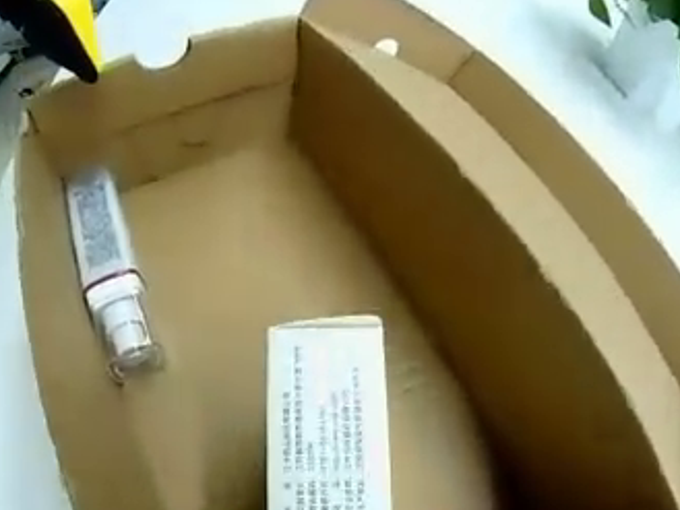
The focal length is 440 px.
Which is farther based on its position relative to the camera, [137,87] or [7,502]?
[137,87]

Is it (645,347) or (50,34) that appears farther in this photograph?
(645,347)

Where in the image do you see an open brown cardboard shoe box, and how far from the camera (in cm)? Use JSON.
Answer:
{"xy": [495, 281], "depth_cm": 15.7}

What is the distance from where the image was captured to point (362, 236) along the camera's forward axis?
0.793ft

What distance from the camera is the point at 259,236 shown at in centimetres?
23.4

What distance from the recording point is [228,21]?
0.396m

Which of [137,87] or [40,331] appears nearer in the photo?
[40,331]

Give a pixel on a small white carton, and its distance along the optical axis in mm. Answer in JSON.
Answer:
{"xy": [329, 508], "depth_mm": 83}

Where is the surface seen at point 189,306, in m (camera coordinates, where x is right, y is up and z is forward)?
(-0.074, -0.024, 0.205)

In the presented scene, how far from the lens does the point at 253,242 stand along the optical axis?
23.1cm

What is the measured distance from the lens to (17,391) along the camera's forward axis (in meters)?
0.170

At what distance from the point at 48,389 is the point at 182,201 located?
16.3cm

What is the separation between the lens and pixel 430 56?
29.3cm

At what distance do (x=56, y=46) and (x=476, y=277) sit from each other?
0.193 m

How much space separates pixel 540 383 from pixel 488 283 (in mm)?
43

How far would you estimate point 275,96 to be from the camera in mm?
251

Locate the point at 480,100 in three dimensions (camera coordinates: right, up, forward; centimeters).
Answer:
(10.5, 12.1, 30.5)

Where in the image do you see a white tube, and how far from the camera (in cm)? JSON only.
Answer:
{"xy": [108, 261], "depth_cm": 18.3}

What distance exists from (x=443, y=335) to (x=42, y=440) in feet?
0.666

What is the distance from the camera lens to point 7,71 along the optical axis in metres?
1.623
